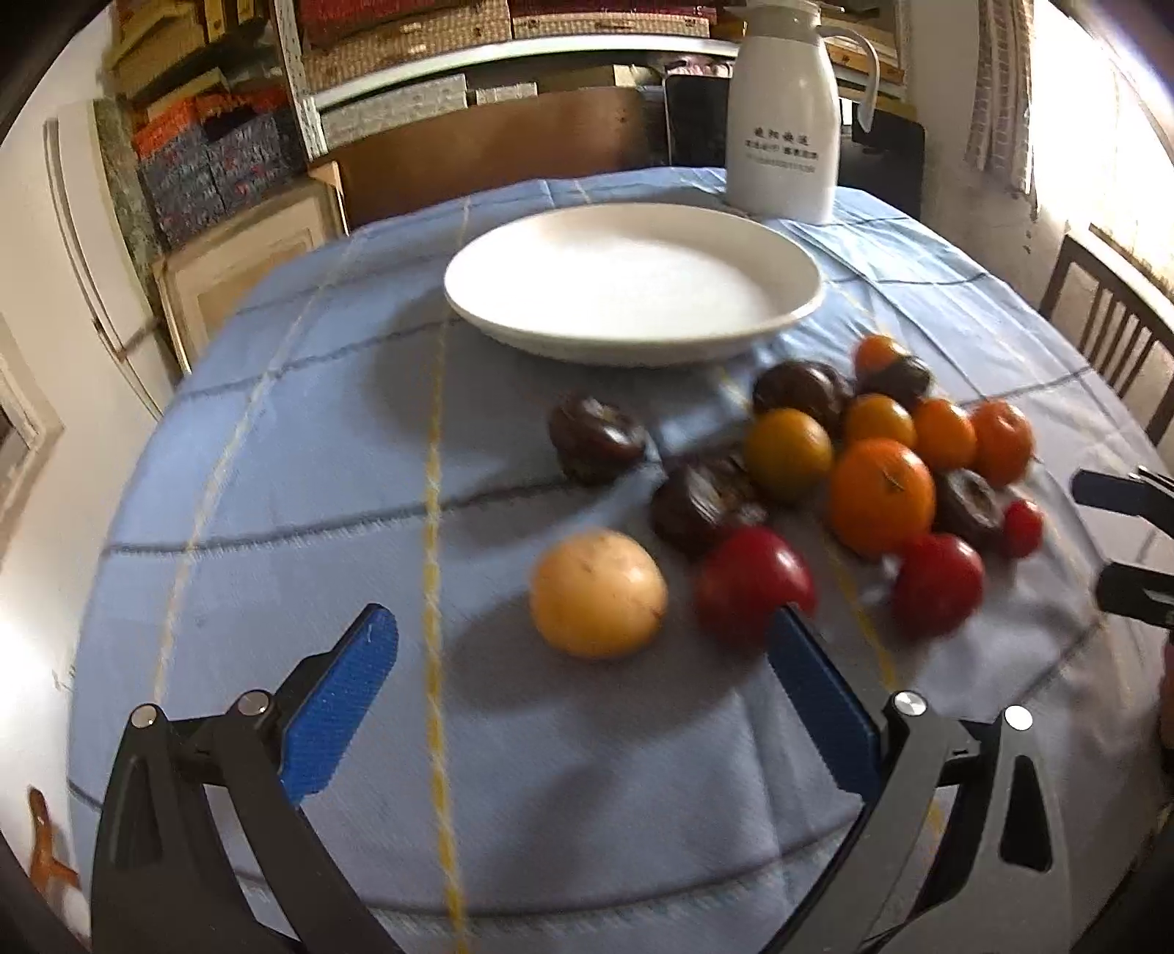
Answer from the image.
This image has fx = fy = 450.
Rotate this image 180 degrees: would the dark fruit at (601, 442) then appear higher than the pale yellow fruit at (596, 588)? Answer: no
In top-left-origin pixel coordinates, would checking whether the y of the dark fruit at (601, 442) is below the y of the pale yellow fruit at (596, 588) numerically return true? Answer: yes
